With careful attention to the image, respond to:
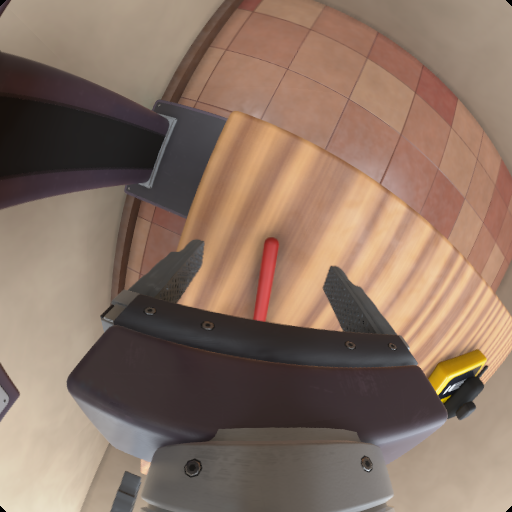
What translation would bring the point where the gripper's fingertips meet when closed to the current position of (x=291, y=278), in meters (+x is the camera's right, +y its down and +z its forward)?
(0.032, 0.018, 0.062)

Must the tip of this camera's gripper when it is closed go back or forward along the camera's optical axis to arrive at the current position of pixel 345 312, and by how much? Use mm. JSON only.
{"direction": "back", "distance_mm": 50}

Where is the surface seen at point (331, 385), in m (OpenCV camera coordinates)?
(0.021, 0.036, 0.049)

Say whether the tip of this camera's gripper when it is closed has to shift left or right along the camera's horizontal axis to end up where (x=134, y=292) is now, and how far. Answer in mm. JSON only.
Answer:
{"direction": "left", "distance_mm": 65}

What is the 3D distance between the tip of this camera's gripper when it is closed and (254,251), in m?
0.055

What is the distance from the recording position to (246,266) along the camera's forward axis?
0.244 metres

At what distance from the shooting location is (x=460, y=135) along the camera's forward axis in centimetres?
73.4

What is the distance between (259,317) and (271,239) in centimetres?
9.5

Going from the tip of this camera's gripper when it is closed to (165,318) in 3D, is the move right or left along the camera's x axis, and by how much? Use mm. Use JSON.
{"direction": "left", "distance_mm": 38}

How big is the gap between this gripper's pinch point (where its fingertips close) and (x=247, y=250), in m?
0.057

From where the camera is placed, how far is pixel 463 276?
0.784 feet

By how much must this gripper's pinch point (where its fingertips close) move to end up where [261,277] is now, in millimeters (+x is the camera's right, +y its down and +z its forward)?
(-3, 15, 48)

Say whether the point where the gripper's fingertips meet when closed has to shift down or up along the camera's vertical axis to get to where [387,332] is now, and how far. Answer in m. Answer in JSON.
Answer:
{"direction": "down", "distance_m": 0.032}

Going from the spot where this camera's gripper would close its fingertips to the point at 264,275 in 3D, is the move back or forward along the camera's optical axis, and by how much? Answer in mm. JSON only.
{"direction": "forward", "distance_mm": 45}

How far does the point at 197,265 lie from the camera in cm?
16.7

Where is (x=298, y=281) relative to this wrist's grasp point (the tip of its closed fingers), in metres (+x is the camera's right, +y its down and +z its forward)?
(0.041, 0.021, 0.063)

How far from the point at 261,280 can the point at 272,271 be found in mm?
16

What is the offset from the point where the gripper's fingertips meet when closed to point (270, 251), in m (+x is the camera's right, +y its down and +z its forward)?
(0.006, -0.013, 0.035)

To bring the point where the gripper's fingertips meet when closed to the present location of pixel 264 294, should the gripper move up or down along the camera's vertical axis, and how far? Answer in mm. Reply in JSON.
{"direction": "down", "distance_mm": 35}
